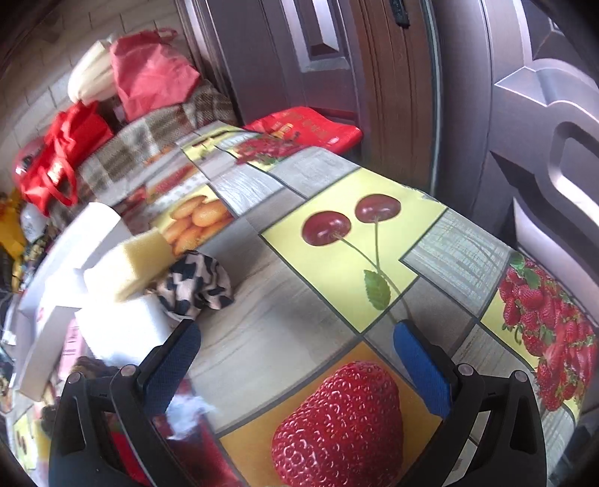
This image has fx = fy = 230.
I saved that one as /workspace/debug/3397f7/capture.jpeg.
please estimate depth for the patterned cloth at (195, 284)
5.2 inches.
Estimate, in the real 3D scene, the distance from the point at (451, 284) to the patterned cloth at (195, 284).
6.2 inches or so.
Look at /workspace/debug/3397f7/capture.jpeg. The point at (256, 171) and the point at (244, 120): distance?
My estimate is 20.4 inches.
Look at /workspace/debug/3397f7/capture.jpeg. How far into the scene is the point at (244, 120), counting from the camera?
Somewhere near 25.4 inches.
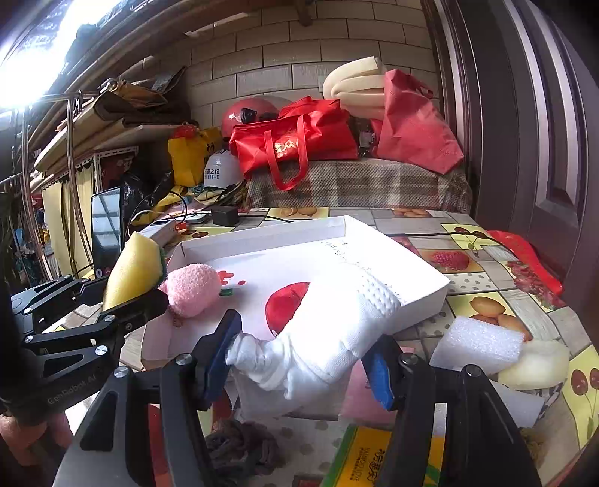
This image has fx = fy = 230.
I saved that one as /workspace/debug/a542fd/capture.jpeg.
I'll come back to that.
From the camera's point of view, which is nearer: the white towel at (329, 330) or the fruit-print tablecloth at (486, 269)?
Looks like the white towel.
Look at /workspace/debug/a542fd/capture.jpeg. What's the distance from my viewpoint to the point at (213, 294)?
9.6 inches, roughly.
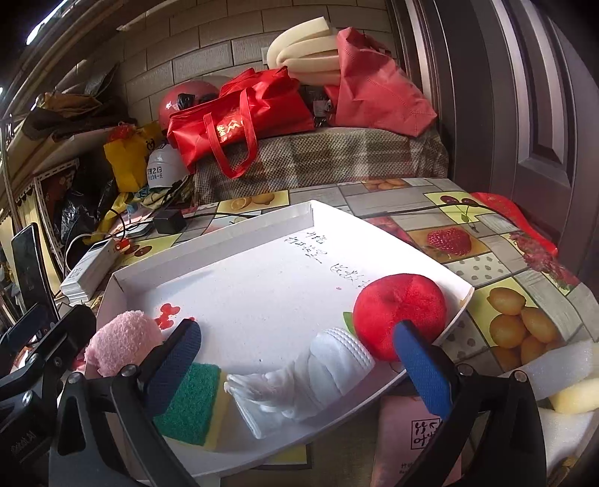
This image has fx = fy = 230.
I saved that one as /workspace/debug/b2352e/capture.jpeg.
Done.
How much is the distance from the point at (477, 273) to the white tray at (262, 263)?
Close to 10.2 inches.
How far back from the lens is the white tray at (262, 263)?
Close to 10.8 inches.
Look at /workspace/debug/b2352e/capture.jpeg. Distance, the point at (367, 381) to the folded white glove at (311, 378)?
2.0 inches or so.
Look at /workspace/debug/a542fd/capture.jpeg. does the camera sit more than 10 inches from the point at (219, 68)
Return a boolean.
True
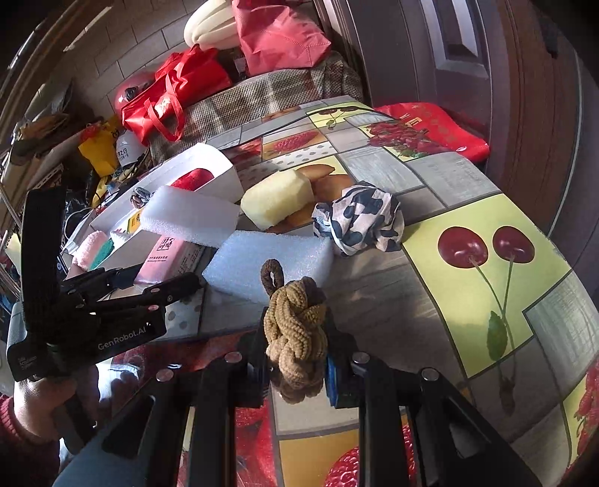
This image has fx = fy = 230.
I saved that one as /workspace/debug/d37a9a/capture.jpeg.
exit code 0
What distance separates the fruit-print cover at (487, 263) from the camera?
That's 4.6 inches.
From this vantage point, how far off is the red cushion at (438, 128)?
17.4 inches, roughly.
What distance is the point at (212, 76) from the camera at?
20.8 inches or so.
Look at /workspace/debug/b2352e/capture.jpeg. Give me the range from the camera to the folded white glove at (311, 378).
Depth: 4.5 inches.
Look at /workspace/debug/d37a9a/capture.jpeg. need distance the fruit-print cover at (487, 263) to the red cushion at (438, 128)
The distance is about 20.3 inches.
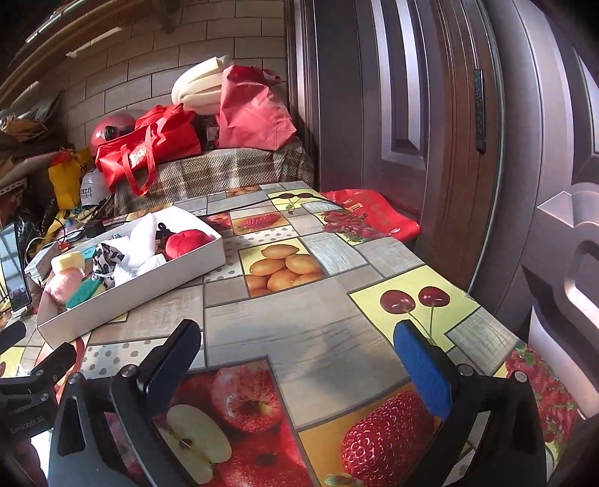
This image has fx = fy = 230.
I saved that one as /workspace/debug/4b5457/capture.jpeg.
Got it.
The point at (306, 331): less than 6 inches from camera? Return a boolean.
False
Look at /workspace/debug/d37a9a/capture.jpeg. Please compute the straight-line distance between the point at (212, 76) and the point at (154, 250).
They're about 25.7 inches apart.
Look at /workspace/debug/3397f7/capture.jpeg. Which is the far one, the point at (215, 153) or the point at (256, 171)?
the point at (215, 153)
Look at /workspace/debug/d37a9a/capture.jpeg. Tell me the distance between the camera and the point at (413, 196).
Looks like 7.1 inches.
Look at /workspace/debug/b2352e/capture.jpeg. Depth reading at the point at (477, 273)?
About 8.1 inches.
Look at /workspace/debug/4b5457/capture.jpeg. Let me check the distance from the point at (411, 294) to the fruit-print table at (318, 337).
Around 4.6 inches, point to point.
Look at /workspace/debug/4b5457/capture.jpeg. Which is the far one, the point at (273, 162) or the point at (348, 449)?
I think the point at (273, 162).
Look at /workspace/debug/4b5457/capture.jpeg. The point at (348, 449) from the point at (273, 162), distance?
That's roughly 29.0 inches.
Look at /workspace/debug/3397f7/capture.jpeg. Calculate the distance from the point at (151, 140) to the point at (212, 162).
Around 15.8 inches.
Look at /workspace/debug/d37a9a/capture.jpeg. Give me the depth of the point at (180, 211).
Looks like 7.1 inches.
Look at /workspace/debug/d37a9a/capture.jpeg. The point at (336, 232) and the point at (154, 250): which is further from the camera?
I'd go with the point at (154, 250).
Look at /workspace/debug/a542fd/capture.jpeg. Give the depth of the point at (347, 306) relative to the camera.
About 3.4 inches from the camera.
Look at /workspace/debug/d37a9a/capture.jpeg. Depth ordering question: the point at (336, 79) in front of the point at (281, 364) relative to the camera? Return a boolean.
False
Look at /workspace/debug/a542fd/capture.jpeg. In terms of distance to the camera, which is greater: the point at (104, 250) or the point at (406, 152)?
The point at (406, 152) is the more distant one.
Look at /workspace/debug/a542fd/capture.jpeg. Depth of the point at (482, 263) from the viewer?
I'd say 11.6 inches.
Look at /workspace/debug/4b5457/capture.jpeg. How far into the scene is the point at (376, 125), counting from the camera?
It's about 26.2 inches away.
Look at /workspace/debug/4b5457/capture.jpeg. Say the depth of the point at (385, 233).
It's 23.8 inches away.
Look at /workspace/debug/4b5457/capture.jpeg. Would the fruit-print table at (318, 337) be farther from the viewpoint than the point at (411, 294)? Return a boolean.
False
